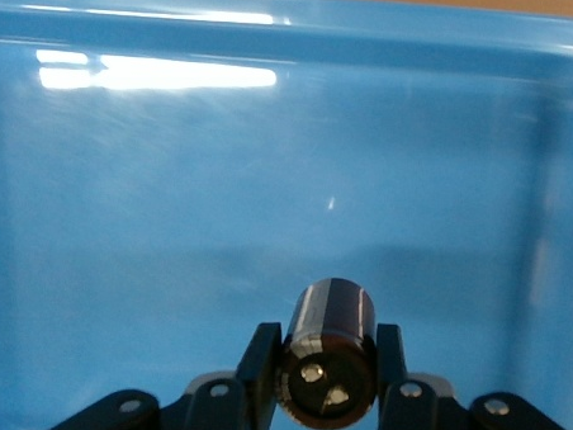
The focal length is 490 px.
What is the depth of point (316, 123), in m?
0.226
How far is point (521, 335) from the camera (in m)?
0.246
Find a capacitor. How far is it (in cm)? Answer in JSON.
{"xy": [328, 346], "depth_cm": 13.4}
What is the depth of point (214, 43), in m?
0.208
